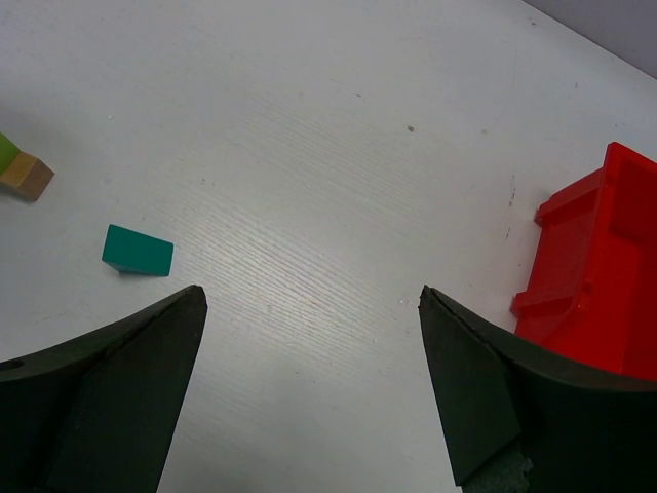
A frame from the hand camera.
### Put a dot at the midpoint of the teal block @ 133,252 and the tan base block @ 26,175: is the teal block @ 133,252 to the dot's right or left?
right

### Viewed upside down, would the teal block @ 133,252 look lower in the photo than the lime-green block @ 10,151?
no

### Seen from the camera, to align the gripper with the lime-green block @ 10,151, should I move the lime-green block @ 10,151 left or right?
right

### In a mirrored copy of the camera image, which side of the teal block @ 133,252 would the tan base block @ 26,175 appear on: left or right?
right

